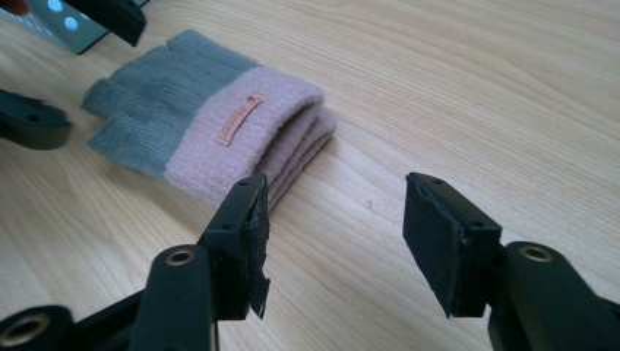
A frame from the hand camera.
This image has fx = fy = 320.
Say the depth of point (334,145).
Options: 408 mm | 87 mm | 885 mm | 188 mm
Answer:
188 mm
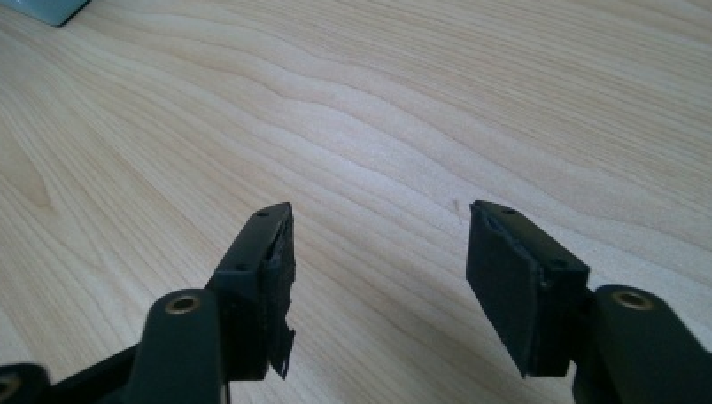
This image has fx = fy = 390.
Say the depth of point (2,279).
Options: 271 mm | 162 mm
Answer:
162 mm
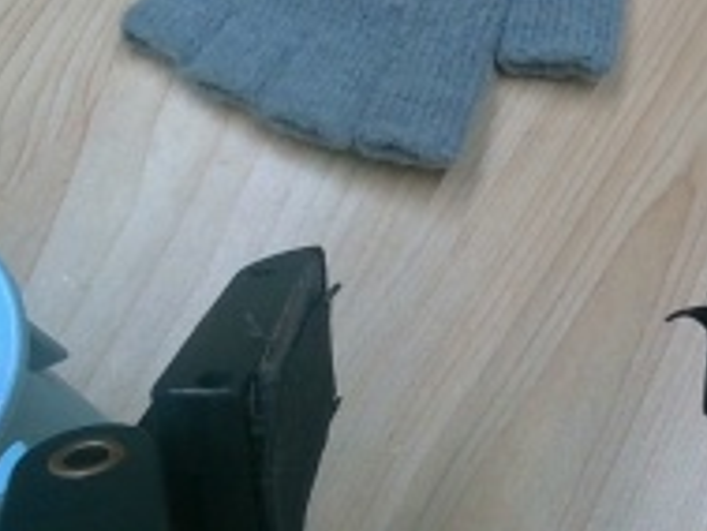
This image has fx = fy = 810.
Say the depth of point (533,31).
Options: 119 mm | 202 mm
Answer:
202 mm
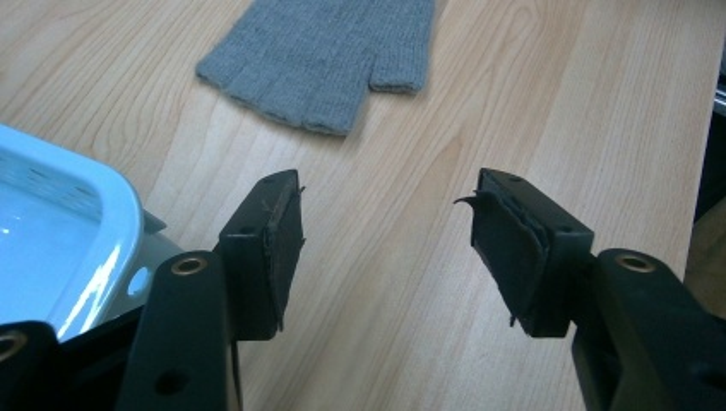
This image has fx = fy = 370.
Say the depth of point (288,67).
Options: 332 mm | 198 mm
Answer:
198 mm
